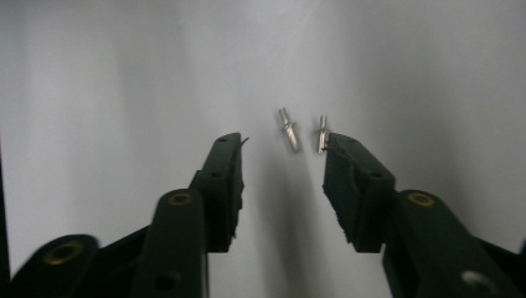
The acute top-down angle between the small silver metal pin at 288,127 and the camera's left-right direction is 68 degrees.
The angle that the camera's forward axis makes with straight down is 9 degrees.
